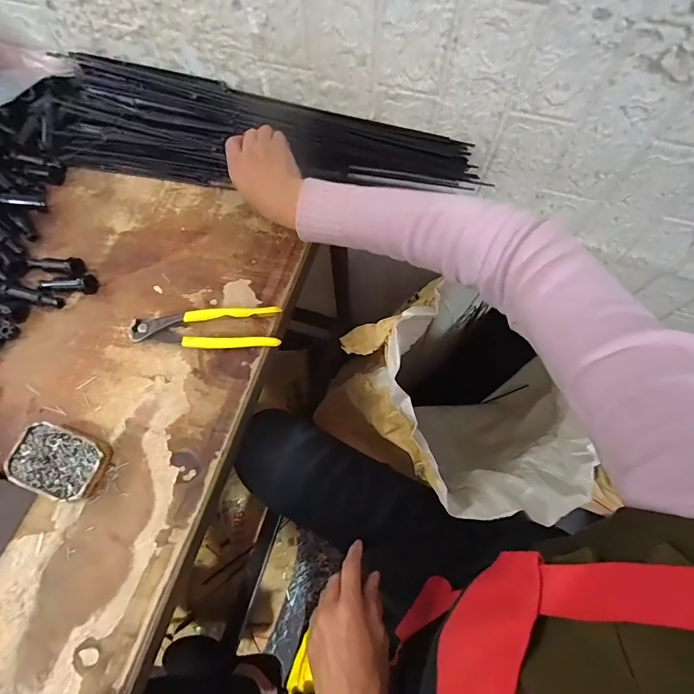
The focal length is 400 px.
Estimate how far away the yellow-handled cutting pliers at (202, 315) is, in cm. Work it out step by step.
Edge pixels: (133, 341), (277, 337)
Actual size across the view ≈ 16.4 cm
Size in pixels = √((277 − 133)² + (341 − 337)²) = 144 px
Distance = focal length × actual size / size in pixels = 400 × 16.4 / 144 = 45.6 cm
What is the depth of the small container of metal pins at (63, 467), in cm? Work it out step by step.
Edge pixels: (14, 445), (98, 479)
Actual size across the view ≈ 9.1 cm
Size in pixels = √((98 − 14)² + (479 − 445)²) = 91 px
Distance = focal length × actual size / size in pixels = 400 × 9.1 / 91 = 40.0 cm
